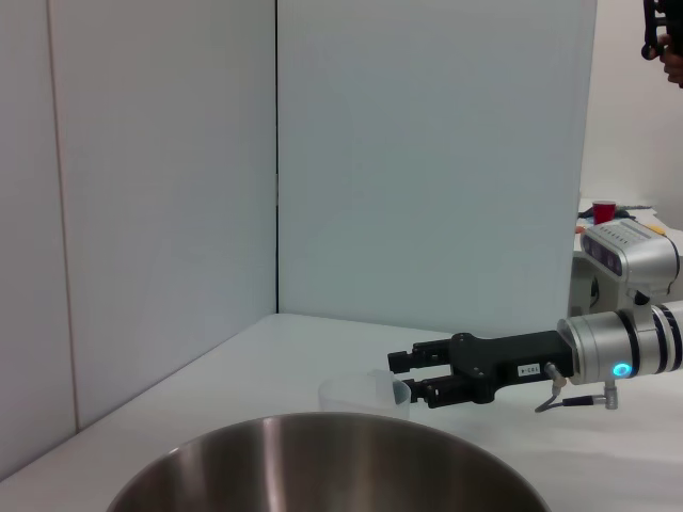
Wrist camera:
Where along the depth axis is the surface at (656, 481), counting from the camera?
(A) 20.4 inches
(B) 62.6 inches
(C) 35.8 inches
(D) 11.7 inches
(A) 20.4 inches
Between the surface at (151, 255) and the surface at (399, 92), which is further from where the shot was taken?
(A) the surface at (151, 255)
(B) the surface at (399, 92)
(B) the surface at (399, 92)
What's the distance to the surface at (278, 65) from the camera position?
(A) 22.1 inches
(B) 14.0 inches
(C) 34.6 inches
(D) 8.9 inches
(C) 34.6 inches
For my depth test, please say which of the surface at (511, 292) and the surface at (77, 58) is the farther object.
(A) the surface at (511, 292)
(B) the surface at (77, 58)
(A) the surface at (511, 292)
